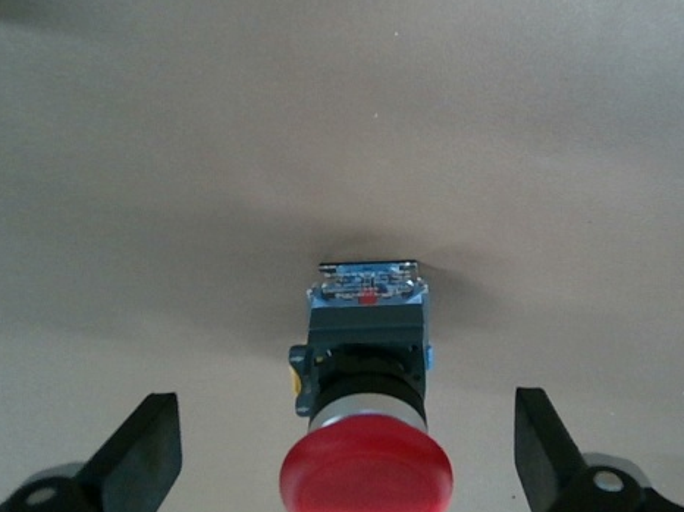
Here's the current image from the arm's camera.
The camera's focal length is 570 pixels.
From where the picture was taken, the red button is about 12 cm away.
